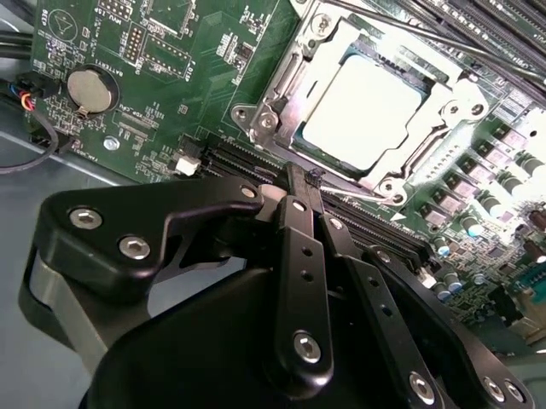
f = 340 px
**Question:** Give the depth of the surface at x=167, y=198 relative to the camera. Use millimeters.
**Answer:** 89 millimeters

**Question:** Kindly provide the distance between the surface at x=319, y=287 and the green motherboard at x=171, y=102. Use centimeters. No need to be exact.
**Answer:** 12 centimeters

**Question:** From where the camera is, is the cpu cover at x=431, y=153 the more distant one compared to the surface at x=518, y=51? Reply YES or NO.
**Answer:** YES

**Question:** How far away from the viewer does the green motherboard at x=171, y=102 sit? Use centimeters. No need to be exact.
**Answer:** 16 centimeters

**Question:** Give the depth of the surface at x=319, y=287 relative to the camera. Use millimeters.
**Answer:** 81 millimeters

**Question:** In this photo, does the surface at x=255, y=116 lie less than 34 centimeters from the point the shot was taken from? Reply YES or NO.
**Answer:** YES

